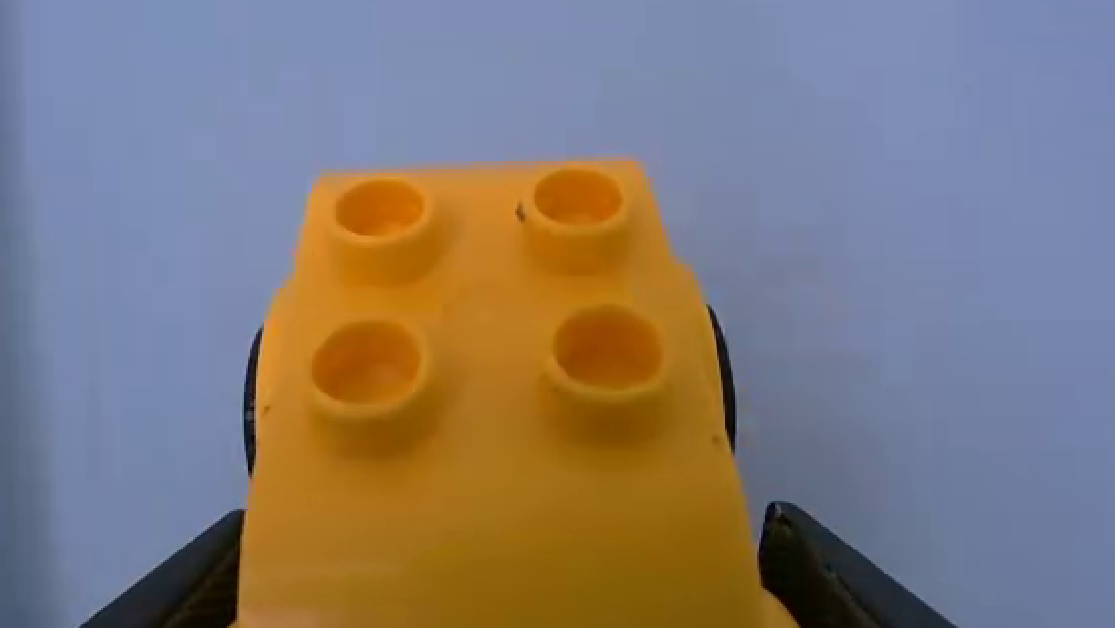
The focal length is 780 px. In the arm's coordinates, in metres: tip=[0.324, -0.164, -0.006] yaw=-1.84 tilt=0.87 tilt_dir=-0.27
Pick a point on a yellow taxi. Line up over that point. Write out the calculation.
Yellow taxi: pixel (493, 416)
Where the gripper would land: (510, 551)
Offset right in the picture: about 0.000 m
Offset up in the picture: about 0.008 m
Picture right, in the arm's axes = (cos(yaw), sin(yaw)) = (cos(-1.84), sin(-1.84)) = (-0.266, -0.964)
Picture up, in the arm's axes = (-sin(yaw), cos(yaw)) = (0.964, -0.266)
Move = offset right * picture right + offset up * picture up = 0.000 * (-0.266, -0.964) + 0.008 * (0.964, -0.266) = (0.008, -0.002) m
New position = tip + move = (0.324, -0.164) + (0.008, -0.002) = (0.332, -0.166) m
Length of the move = sqrt(0.008^2 + (-0.002)^2) = 0.008 m
Lined up before moving (within 0.02 m)? 0.008 < 0.02, so yes
